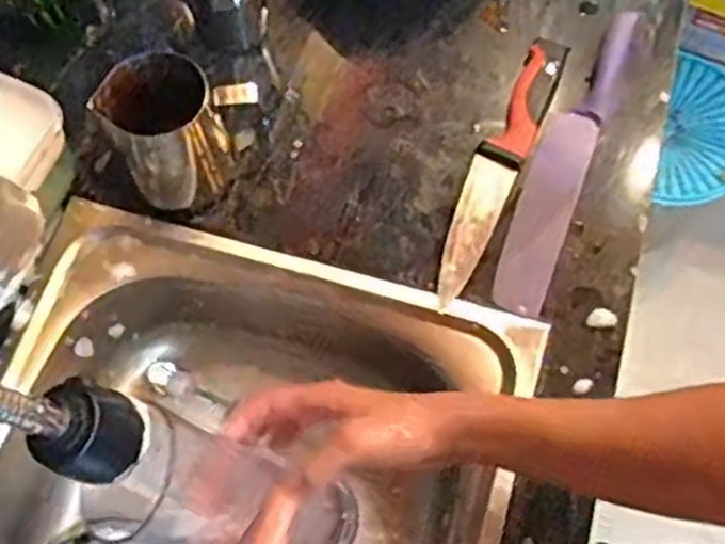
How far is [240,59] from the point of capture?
76.8 centimetres

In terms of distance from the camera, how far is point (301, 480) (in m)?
0.508

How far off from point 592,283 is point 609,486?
0.675 ft

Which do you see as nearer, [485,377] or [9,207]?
[9,207]

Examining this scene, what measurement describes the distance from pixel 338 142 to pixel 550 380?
10.48 inches

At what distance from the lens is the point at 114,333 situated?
2.385 ft

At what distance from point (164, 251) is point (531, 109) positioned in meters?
0.328

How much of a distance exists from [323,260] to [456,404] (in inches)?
7.82

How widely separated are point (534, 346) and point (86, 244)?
1.187 feet

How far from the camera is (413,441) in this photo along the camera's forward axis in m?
0.518

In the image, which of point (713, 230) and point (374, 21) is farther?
point (713, 230)

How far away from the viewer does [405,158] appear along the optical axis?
28.17 inches

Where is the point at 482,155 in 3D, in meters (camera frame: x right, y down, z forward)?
(0.100, -0.097, 0.703)

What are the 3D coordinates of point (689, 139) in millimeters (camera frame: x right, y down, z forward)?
(548, -223, 1422)

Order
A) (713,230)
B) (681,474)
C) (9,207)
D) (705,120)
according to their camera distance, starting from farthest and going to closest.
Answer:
(713,230) → (705,120) → (9,207) → (681,474)

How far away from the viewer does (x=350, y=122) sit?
0.731 metres

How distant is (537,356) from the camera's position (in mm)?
644

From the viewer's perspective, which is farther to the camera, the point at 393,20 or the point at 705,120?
the point at 705,120

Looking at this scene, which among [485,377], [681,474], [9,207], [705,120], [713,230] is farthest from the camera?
[713,230]

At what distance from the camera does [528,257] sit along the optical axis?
0.672 meters

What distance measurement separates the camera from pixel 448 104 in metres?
0.738

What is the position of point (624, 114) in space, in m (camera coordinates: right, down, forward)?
(0.226, -0.136, 0.731)

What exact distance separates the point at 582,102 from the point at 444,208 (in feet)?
0.511
